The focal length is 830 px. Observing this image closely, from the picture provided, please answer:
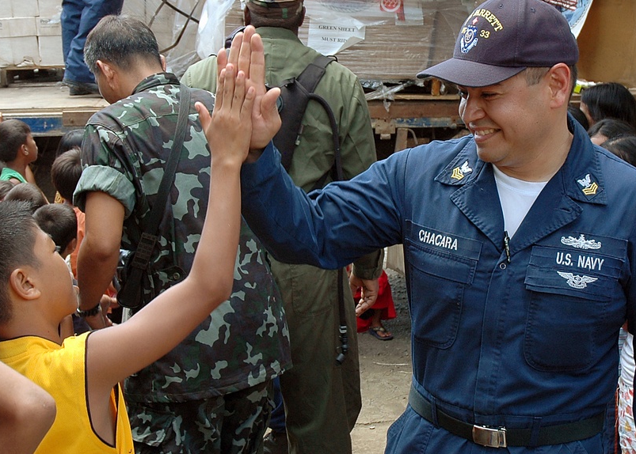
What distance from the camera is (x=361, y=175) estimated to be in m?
2.30

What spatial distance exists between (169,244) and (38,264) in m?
0.82

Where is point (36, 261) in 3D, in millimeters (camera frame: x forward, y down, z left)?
(2121, 88, 718)

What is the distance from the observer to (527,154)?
2090 mm

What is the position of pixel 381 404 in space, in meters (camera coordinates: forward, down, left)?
(5.15, 1.10, -0.39)

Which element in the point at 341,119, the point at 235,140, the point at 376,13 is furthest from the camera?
the point at 376,13

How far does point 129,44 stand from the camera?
3153 millimetres

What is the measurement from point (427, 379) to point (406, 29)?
302cm

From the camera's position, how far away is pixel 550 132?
2091 mm

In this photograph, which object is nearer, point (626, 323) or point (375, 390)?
point (626, 323)

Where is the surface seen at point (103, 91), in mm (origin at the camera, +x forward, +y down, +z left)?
(3265, -530, 837)

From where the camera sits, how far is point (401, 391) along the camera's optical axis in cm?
531

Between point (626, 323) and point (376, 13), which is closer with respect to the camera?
point (626, 323)

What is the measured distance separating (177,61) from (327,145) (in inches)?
107

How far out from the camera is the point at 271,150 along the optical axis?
196 centimetres

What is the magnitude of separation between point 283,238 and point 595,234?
29.7 inches

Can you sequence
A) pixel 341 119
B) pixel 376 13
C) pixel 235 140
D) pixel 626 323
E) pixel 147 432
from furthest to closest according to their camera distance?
pixel 376 13
pixel 341 119
pixel 147 432
pixel 626 323
pixel 235 140

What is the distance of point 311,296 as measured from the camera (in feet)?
11.5

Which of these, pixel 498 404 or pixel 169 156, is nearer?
pixel 498 404

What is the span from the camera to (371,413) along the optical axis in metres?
5.04

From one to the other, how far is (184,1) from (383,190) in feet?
14.8

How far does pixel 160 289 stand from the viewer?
2.94m

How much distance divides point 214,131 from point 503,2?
80 cm
